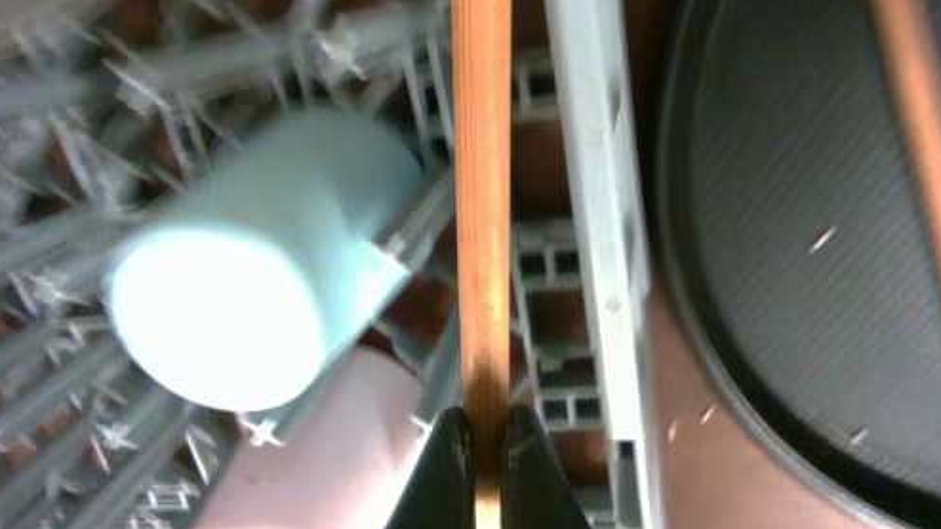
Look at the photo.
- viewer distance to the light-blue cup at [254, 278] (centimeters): 15
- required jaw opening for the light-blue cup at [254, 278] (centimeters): 6
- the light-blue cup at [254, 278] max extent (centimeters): 11
